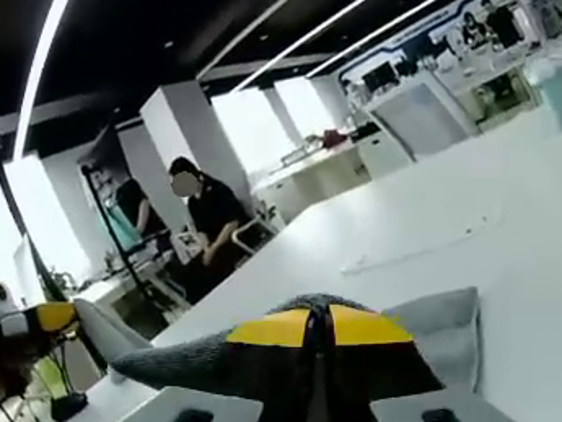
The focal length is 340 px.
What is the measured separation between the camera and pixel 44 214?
3.729 metres

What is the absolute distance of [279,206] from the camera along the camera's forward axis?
363.3 centimetres

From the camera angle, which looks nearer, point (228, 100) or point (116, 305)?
point (116, 305)

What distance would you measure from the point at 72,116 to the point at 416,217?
15.015ft

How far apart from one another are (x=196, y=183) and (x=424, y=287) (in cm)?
204.5

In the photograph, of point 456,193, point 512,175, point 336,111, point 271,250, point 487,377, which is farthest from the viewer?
point 336,111

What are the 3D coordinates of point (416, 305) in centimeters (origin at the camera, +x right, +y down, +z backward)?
(15.3, 11.5, -36.9)

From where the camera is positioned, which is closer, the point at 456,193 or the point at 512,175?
the point at 512,175

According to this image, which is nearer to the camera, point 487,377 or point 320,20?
point 487,377

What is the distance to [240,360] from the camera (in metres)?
0.079

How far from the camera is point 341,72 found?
16.504 ft

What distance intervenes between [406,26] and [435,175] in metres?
4.827

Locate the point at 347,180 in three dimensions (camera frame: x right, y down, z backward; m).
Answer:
(0.697, -0.318, -3.542)

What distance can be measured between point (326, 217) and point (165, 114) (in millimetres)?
3935

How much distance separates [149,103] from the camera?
175.65 inches

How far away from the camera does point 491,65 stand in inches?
95.05

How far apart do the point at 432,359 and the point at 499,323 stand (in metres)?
0.073

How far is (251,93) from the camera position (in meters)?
4.851

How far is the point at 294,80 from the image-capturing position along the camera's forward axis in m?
4.827

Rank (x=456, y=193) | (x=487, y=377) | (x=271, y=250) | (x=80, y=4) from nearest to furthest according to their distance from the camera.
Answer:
(x=487, y=377) → (x=456, y=193) → (x=271, y=250) → (x=80, y=4)

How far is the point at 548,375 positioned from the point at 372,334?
0.218m

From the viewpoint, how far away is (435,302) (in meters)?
0.356

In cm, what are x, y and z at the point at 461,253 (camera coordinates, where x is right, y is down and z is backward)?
(24.6, 6.7, -42.8)
